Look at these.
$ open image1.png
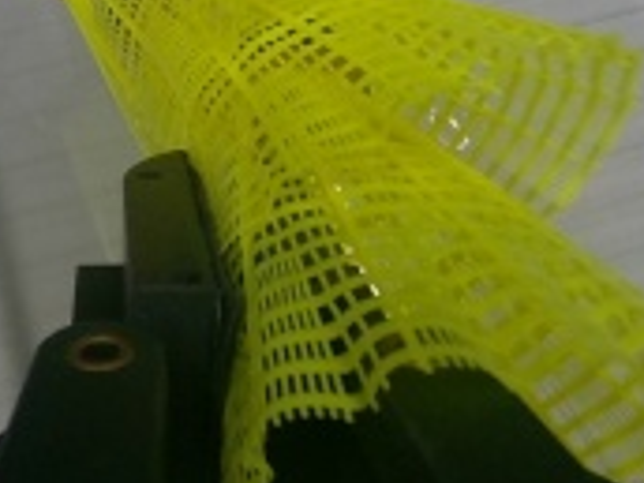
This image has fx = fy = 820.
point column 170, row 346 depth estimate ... 7.8 cm.
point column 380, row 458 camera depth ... 7.1 cm.
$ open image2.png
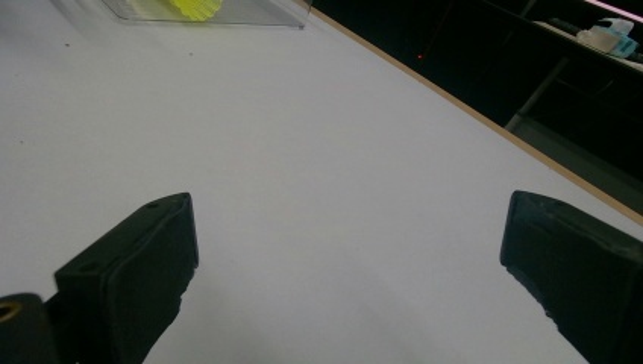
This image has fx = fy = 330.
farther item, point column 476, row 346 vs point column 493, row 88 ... Point column 493, row 88.
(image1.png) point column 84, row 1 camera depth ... 11.9 cm.
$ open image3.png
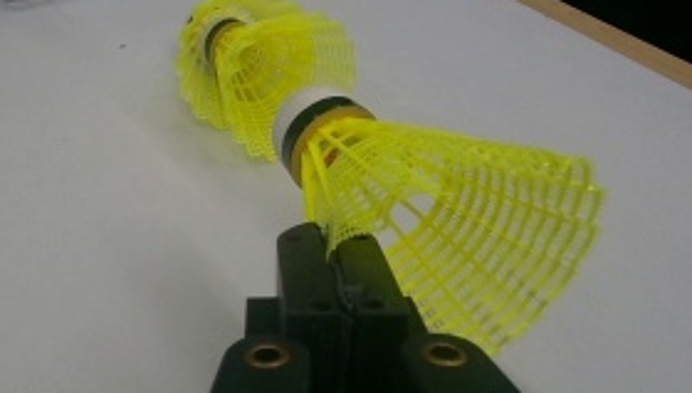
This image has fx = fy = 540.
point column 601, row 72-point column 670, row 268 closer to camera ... Point column 670, row 268.
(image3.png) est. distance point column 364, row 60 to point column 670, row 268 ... 18.8 cm.
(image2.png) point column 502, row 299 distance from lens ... 20.7 cm.
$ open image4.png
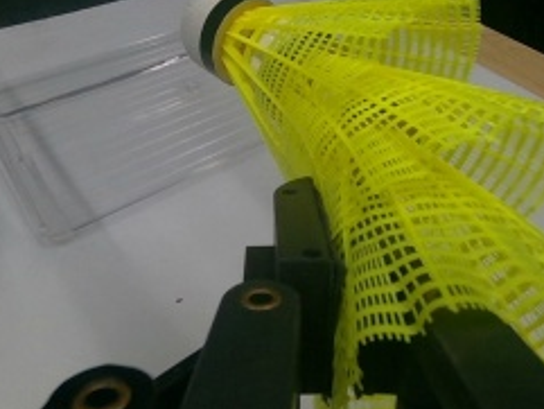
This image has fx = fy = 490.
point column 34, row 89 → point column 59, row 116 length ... 3.9 cm.
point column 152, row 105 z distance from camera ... 32.2 cm.
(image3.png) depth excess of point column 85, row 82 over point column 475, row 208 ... 11.3 cm.
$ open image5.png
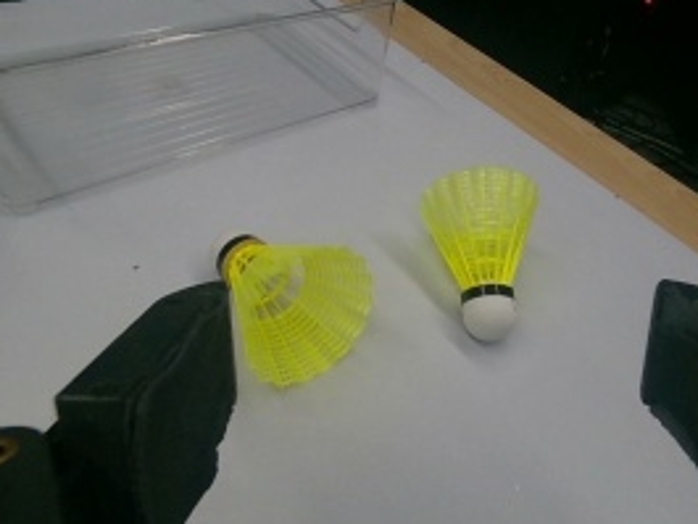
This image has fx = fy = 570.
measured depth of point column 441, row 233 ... 29.6 cm.
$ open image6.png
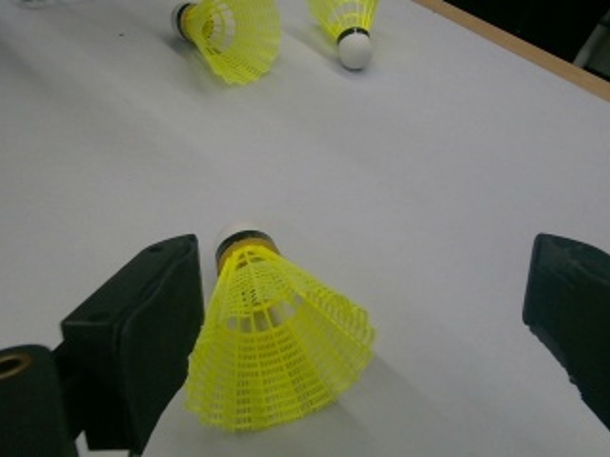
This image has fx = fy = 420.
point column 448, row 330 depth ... 18.9 cm.
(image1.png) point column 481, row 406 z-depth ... 7.1 cm.
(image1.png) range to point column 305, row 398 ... 7.4 cm.
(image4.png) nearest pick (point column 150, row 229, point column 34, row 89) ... Point column 150, row 229.
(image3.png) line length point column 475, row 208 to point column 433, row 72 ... 20.6 cm.
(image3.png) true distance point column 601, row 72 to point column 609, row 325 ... 21.5 cm.
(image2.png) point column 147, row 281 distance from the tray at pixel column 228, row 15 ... 40.9 cm.
